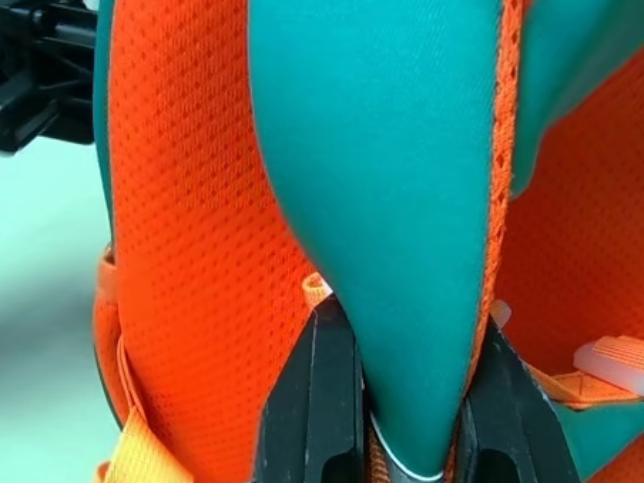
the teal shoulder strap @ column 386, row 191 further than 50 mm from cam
Yes
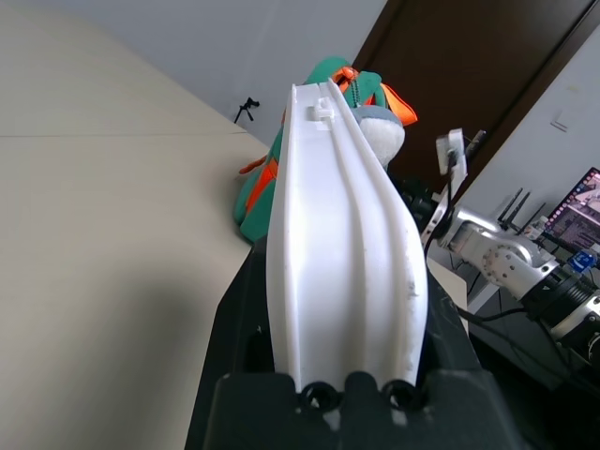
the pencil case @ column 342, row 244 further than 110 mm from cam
No
